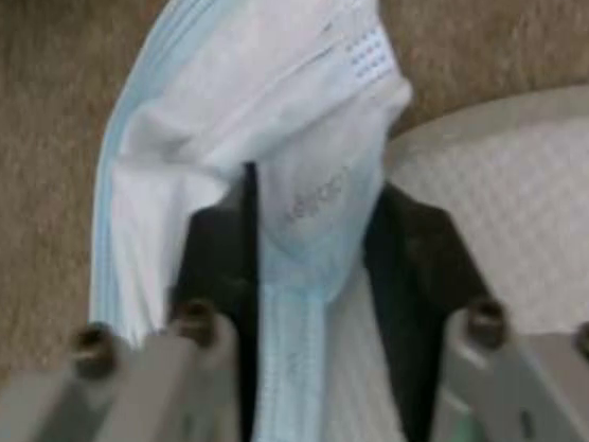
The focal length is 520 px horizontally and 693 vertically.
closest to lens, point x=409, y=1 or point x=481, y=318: point x=481, y=318
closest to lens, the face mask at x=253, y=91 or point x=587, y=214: point x=587, y=214
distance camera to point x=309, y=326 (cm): 13
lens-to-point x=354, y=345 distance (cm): 14
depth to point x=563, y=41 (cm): 13
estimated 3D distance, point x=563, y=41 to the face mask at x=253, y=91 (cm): 8
